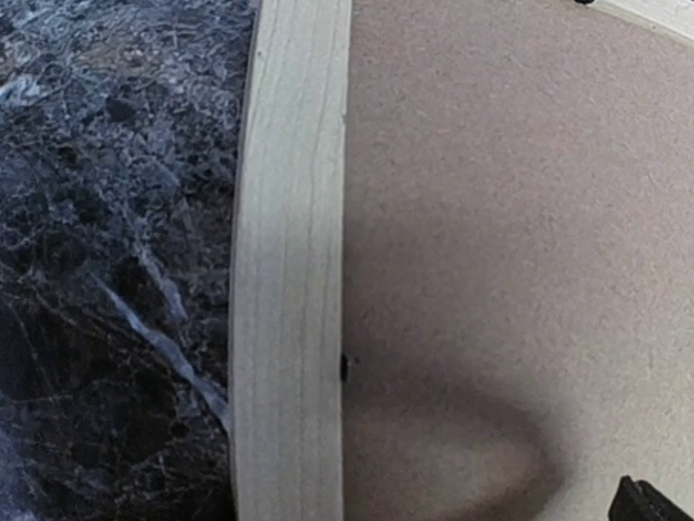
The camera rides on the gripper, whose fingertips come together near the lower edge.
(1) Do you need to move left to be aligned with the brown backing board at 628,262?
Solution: no
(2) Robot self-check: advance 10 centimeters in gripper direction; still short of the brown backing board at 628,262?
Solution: no
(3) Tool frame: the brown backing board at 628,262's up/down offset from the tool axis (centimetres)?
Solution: 2.6 centimeters up
